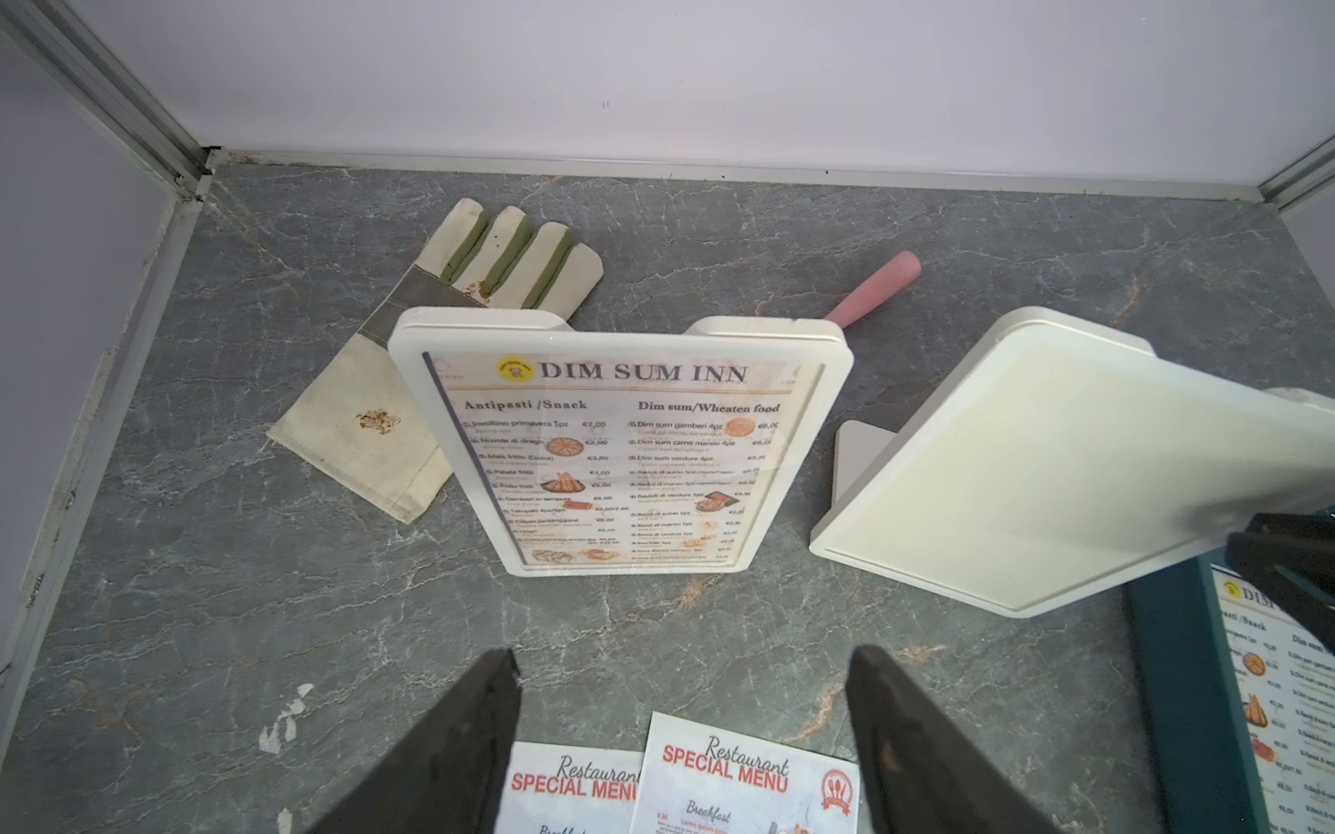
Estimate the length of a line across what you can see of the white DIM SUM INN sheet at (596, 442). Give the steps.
Actual size: about 16.7 cm
Edges: (437, 442), (811, 444)
Size in pixels = sqrt((811 - 437)^2 + (444 - 442)^2) = 374 px
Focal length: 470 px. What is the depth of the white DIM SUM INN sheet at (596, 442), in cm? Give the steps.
Depth = focal length * actual size / size in pixels = 470 * 16.7 / 374 = 21.0 cm
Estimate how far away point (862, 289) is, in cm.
41.6
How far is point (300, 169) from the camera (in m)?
0.437
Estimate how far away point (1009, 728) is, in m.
0.329
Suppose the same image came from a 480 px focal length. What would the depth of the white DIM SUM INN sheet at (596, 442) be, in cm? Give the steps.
Depth = focal length * actual size / size in pixels = 480 * 16.7 / 374 = 21.4 cm
